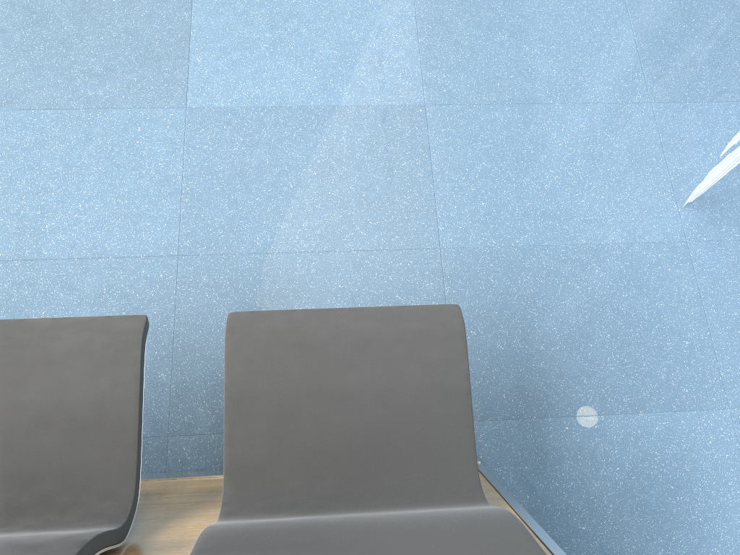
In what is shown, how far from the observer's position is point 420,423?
1.27m

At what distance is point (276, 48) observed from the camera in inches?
81.1

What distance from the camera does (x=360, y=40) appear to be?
209 cm

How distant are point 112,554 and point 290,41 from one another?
159 centimetres

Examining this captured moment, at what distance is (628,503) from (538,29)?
1.51 m

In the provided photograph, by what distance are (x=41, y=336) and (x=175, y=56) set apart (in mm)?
1113

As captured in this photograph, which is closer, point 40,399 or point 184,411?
point 40,399

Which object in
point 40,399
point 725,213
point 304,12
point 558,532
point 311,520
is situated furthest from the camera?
point 304,12

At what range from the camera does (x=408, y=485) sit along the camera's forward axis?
4.02ft

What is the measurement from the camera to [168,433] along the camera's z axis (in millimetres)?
1610

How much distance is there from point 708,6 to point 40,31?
2243mm

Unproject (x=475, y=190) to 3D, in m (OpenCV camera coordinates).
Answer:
(0.32, -0.26, 1.92)

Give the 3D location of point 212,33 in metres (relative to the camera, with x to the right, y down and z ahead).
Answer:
(-0.51, -0.79, 2.07)

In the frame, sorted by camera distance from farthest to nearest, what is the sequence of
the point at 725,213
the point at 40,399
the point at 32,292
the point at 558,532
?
1. the point at 725,213
2. the point at 32,292
3. the point at 558,532
4. the point at 40,399

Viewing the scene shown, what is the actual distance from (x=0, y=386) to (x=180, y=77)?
3.73 feet

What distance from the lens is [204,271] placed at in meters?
1.77

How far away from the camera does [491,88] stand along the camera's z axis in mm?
2054

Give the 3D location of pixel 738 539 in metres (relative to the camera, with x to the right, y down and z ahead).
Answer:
(0.92, 0.65, 1.60)

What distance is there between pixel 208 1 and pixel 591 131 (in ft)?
4.31

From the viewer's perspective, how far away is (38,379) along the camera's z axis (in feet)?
4.07

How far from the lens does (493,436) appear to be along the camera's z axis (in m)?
1.65

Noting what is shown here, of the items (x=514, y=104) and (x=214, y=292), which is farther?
(x=514, y=104)

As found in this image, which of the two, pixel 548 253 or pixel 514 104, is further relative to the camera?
pixel 514 104
